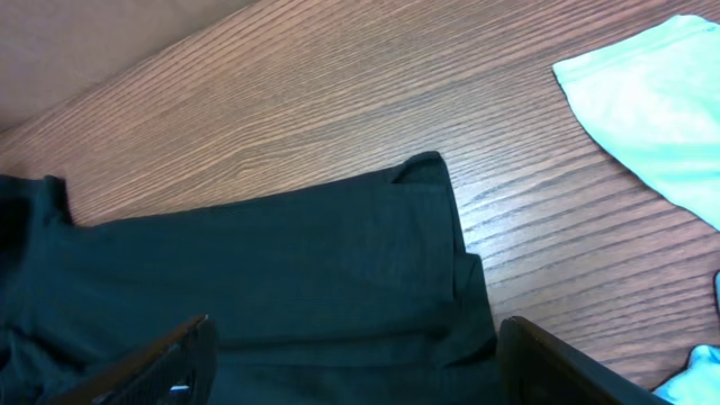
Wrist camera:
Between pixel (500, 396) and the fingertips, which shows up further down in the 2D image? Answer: pixel (500, 396)
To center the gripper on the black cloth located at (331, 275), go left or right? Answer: left
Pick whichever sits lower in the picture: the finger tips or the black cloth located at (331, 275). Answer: the finger tips
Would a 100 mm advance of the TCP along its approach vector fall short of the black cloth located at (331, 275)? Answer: yes
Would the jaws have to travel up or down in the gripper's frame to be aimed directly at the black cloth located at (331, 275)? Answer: down
